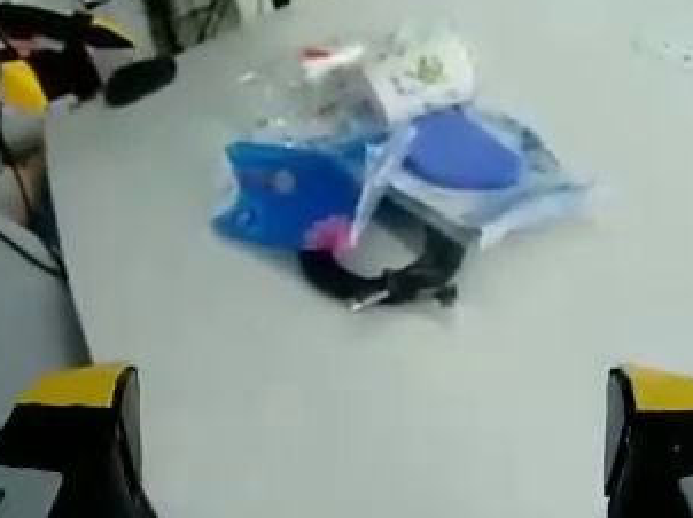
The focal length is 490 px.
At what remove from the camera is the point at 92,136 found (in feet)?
1.618

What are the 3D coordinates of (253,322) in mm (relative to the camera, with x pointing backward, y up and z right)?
(-300, -41, -57)

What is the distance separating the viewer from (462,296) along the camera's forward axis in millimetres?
284

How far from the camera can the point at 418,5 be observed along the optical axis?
566mm

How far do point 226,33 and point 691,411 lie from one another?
27.02 inches

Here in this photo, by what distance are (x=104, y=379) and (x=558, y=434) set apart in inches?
8.21

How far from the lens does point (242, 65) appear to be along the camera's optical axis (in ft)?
1.758

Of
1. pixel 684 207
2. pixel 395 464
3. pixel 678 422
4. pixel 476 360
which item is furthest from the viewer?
pixel 684 207

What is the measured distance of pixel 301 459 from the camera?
0.781 feet

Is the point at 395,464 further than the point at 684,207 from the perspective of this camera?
No

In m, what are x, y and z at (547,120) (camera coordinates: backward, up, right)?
(-0.372, 0.111, 0.169)

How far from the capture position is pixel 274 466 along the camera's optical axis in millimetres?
238

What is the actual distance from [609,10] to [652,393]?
579 mm

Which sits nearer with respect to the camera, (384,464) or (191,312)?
(384,464)

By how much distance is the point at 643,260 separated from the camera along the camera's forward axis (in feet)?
0.880

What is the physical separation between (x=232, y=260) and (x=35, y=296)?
0.163 m

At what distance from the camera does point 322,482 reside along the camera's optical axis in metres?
0.229

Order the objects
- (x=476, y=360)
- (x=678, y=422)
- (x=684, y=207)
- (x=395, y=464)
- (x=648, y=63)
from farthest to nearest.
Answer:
(x=648, y=63) > (x=684, y=207) > (x=476, y=360) > (x=395, y=464) > (x=678, y=422)

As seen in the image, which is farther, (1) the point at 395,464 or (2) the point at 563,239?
(2) the point at 563,239

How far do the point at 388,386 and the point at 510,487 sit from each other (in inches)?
3.36

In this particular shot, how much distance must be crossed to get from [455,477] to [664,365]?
128mm

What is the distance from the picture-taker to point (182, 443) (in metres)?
0.252

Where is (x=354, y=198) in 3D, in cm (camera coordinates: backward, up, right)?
(-29.5, 3.7, 0.5)
